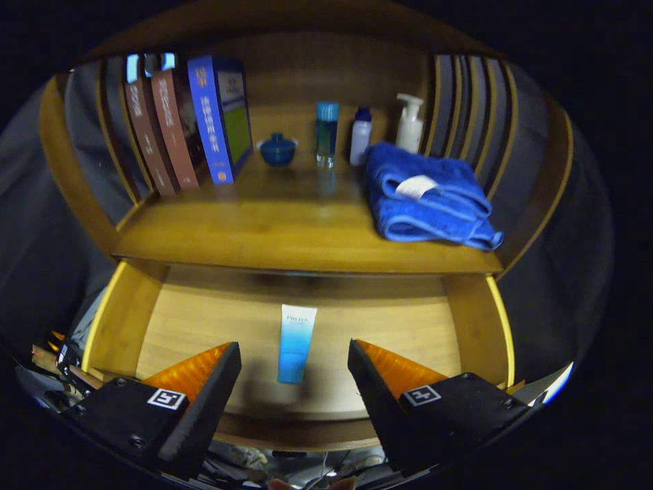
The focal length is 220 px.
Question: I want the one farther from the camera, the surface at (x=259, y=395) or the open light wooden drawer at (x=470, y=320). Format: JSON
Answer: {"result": "open light wooden drawer at (x=470, y=320)"}

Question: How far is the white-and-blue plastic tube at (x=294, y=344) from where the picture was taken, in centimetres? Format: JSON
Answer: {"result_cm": 24.8}

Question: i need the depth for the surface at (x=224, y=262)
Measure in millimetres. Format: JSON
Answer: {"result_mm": 215}

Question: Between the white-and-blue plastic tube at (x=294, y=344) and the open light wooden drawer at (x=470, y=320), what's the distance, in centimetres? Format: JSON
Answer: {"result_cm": 24.6}

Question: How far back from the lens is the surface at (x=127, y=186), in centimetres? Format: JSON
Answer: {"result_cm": 22.5}

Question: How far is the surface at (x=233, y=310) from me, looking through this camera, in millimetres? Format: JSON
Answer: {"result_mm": 282}

